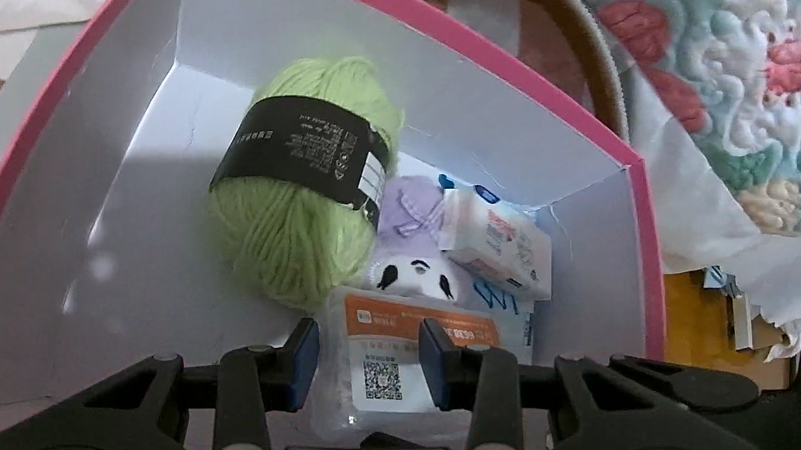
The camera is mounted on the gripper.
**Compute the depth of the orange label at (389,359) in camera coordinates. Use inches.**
5.8in.

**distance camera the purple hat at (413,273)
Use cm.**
20.7cm.

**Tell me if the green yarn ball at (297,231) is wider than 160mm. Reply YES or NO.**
NO.

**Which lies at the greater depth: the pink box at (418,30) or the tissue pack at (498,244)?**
The tissue pack.

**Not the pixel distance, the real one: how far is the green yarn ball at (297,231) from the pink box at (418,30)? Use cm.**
10.9cm.

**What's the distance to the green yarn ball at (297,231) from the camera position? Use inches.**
6.3in.

